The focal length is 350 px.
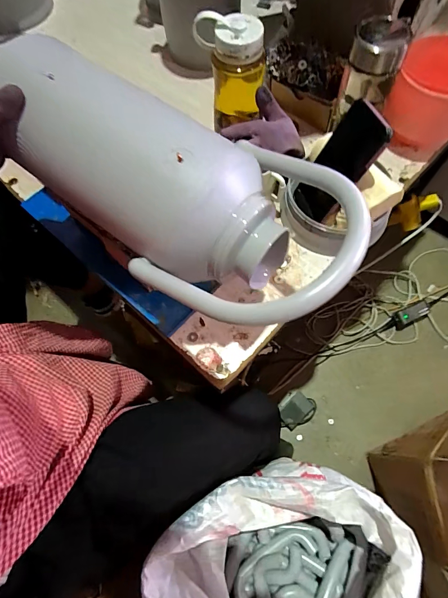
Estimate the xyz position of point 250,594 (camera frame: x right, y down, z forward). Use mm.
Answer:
(55, 606, 689)

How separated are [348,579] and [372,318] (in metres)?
0.750

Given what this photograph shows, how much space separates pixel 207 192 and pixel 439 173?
1.092 meters

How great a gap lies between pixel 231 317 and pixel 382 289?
1.069 m

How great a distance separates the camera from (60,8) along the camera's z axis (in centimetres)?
83.0

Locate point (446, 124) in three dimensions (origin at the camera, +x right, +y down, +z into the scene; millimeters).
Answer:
(350, -273, 550)

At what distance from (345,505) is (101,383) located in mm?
479

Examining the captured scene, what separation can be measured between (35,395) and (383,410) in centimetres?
100.3

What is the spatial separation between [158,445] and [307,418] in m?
0.647

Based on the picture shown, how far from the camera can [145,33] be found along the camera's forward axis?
0.786 m

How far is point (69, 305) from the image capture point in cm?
129.6

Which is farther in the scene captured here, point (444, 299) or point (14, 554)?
point (444, 299)

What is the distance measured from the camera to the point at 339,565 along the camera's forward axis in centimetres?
69.4

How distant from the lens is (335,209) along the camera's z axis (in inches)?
19.70

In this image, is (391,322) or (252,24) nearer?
(252,24)

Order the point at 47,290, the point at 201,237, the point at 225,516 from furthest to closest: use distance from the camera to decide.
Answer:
the point at 47,290
the point at 225,516
the point at 201,237

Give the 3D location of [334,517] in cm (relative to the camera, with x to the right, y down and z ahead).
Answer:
(18.9, 37.6, 57.8)

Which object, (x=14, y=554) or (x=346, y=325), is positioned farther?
(x=346, y=325)

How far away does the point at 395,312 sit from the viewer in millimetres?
1182

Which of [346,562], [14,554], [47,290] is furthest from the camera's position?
[47,290]

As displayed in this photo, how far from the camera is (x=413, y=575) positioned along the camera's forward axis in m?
0.503

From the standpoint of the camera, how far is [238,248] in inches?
13.45

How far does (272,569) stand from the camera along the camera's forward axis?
69.6 centimetres
